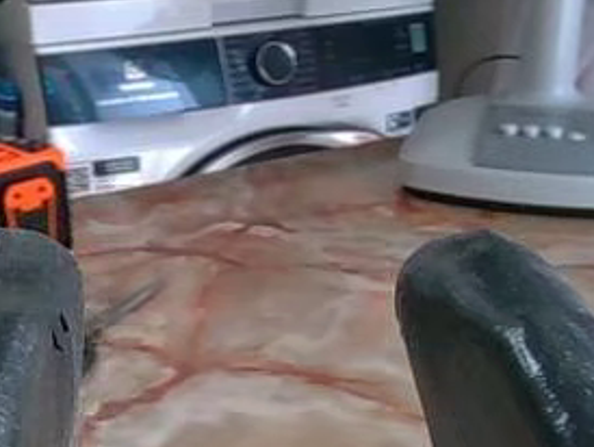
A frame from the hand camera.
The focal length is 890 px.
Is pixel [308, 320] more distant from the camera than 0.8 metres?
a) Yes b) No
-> b)
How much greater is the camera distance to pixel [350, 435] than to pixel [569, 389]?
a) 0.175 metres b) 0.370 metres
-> b)
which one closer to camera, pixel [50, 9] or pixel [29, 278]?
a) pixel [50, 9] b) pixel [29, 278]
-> b)
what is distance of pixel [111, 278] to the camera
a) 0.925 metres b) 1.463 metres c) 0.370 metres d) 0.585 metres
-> d)
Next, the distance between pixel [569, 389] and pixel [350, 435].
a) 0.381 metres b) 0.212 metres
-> a)
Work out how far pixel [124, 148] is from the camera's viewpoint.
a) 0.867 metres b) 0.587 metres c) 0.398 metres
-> a)
